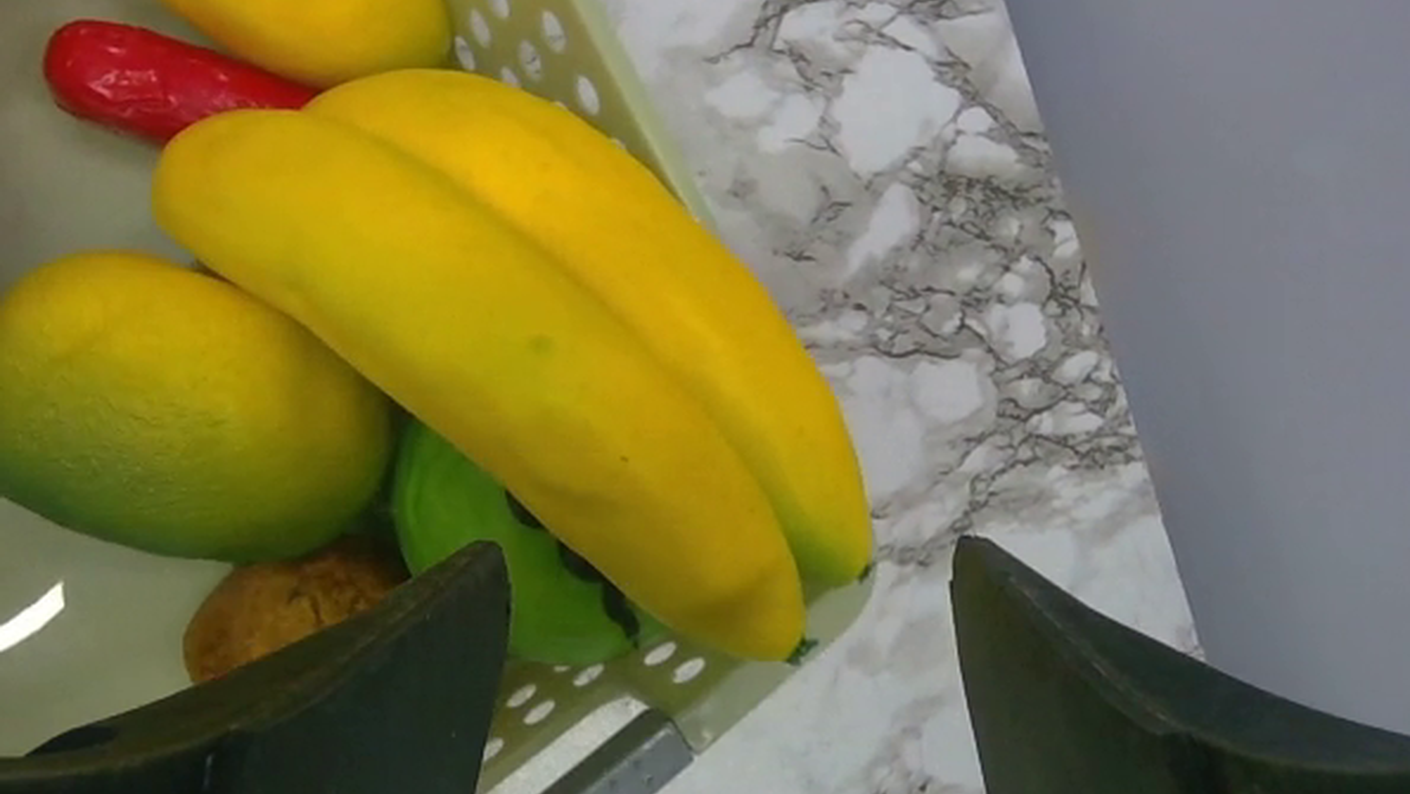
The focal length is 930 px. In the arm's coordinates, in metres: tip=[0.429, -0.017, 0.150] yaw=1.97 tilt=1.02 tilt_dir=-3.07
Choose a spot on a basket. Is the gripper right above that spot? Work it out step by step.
Basket: at (543, 8)
Where the gripper would land: (686, 556)
Error right in the image: about -0.016 m
Error up in the image: about 0.114 m
Image right, in the arm's axes = (cos(yaw), sin(yaw)) = (cos(1.97), sin(1.97)) = (-0.389, 0.921)
Image up, in the arm's axes = (-sin(yaw), cos(yaw)) = (-0.921, -0.389)
Move = error right * image right + error up * image up = -0.016 * (-0.389, 0.921) + 0.114 * (-0.921, -0.389) = (-0.099, -0.059) m
Goal = tip + move = (0.429, -0.017) + (-0.099, -0.059) = (0.330, -0.076) m
Length of the move = sqrt((-0.099)^2 + (-0.059)^2) = 0.115 m
Lined up (within 0.02 m)? 0.115 >= 0.02, so no
